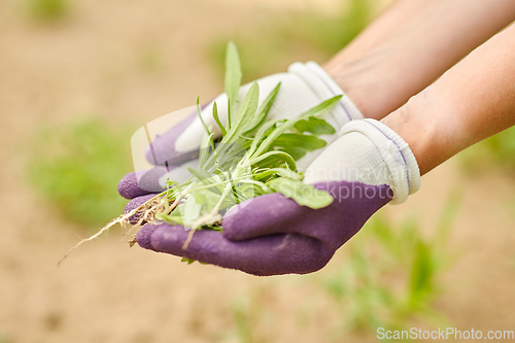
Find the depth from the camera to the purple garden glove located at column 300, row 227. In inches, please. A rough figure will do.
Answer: I'd say 14 inches.
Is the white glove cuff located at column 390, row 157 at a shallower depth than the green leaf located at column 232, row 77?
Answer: yep
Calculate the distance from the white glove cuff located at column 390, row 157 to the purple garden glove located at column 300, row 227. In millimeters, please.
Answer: Roughly 84 millimeters.
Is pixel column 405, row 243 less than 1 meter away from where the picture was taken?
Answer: yep
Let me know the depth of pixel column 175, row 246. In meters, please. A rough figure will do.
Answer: Roughly 0.35 meters.
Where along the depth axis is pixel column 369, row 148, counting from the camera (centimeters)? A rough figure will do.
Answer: Depth: 38 centimeters.
